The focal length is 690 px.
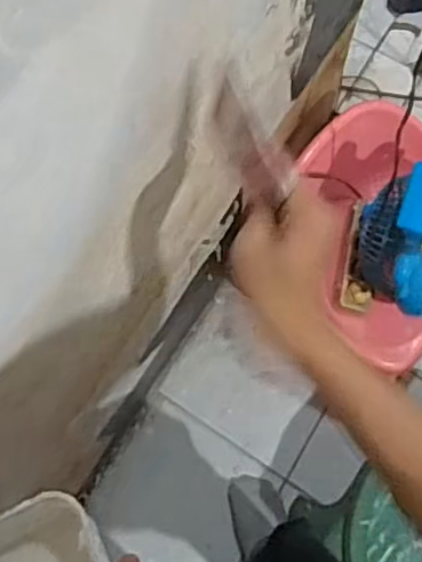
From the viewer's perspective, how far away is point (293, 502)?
135.2 cm

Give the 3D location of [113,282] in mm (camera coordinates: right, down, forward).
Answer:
(-94, -3, 691)

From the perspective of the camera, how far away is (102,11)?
1.145 feet

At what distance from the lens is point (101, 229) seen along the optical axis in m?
0.560

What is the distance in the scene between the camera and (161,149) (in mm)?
575

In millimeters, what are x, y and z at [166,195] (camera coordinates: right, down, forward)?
(-43, -85, 671)

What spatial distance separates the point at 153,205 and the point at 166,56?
211 mm

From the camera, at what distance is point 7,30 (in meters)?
0.291

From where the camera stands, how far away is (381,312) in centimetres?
110.8

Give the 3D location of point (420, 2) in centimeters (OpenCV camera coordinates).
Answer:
(47.4, -62.7, 145.1)

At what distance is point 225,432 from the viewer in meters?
1.393

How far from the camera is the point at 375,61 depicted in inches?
57.62

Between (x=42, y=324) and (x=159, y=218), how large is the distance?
172 millimetres

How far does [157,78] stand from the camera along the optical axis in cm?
46.9
